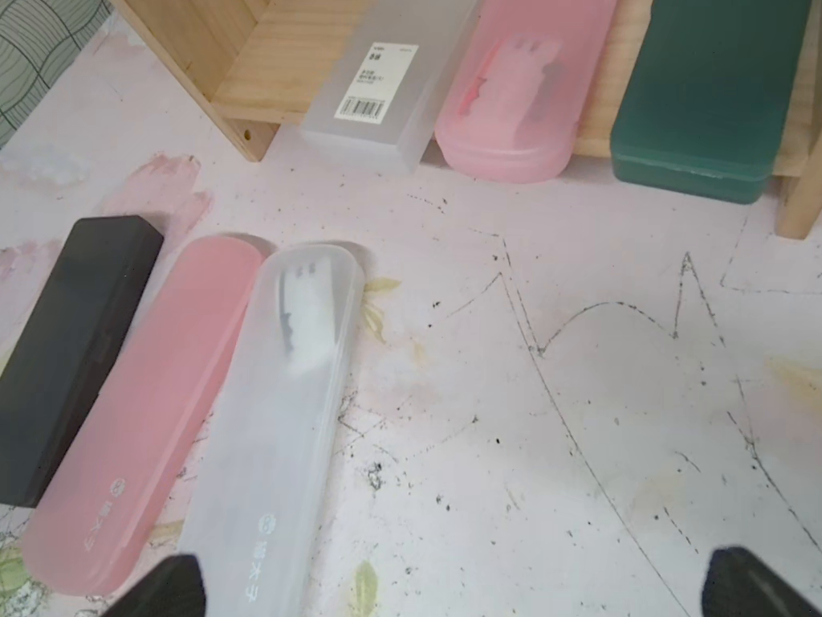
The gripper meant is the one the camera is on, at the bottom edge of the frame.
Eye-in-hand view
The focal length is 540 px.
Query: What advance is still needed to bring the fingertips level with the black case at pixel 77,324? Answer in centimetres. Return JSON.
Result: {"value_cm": 26.0}
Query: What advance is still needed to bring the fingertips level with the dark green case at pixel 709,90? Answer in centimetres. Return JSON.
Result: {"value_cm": 19.5}
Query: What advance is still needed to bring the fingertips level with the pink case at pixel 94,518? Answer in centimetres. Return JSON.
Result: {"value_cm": 15.7}
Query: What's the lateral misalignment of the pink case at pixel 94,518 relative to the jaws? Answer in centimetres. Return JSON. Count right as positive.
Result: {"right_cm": -20.7}
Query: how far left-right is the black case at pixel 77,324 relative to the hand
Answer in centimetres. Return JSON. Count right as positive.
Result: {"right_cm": -26.3}
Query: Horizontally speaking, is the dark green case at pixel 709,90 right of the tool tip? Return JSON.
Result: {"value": true}
